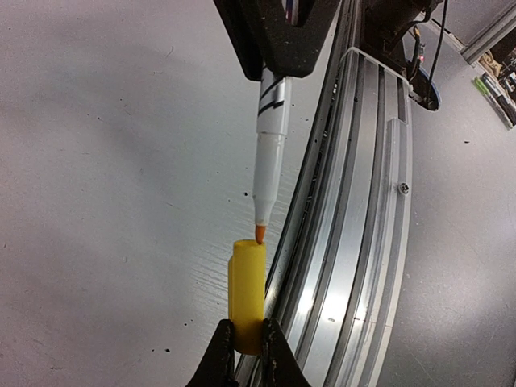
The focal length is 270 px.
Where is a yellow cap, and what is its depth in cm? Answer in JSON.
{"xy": [246, 286], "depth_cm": 8.5}
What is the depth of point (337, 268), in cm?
18.7
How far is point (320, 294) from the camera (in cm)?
17.8
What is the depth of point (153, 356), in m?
0.145
